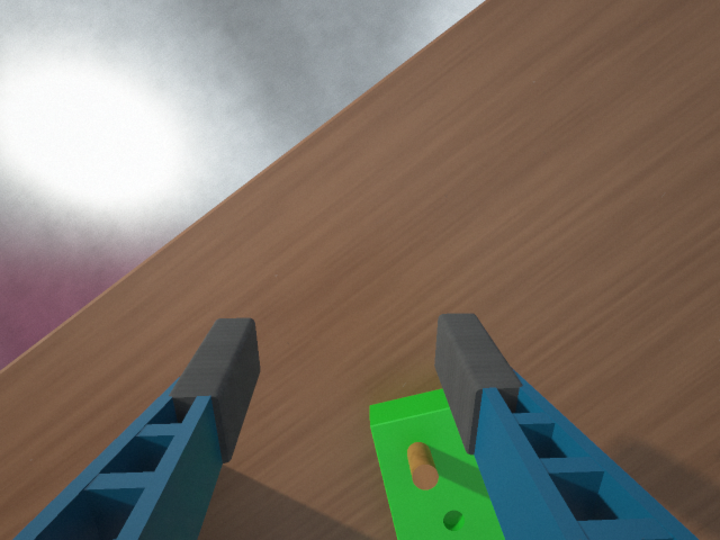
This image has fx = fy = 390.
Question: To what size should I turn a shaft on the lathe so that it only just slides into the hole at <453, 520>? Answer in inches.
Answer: 0.4 in

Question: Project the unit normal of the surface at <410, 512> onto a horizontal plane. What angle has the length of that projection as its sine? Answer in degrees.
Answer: 0 degrees

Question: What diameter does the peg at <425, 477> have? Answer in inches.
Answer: 0.4 in

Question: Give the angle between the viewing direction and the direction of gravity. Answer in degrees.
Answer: 2 degrees

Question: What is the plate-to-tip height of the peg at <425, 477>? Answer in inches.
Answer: 0.7 in

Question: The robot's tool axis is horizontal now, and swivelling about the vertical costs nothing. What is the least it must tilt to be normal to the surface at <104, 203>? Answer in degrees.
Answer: 90 degrees

